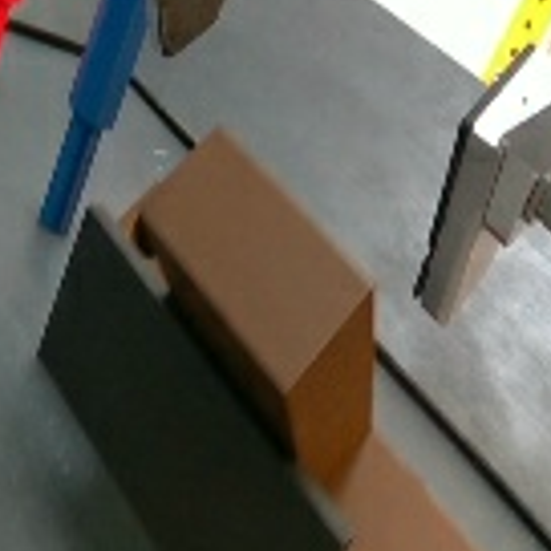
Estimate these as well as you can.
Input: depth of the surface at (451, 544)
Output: 19.7 centimeters
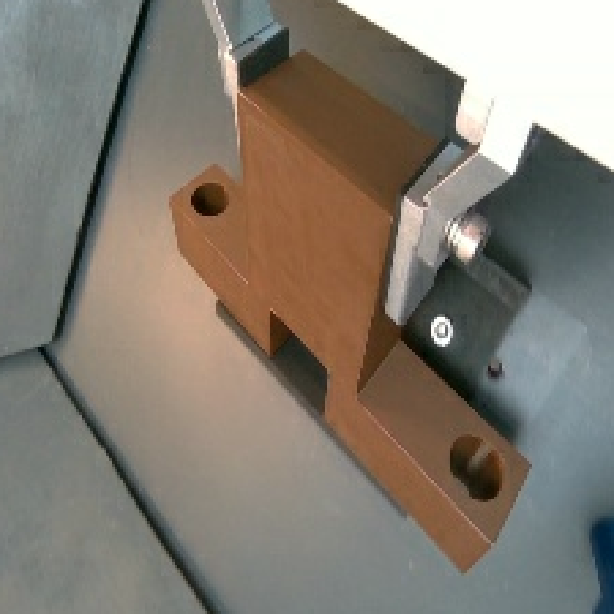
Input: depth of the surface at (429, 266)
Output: 11.1 centimeters
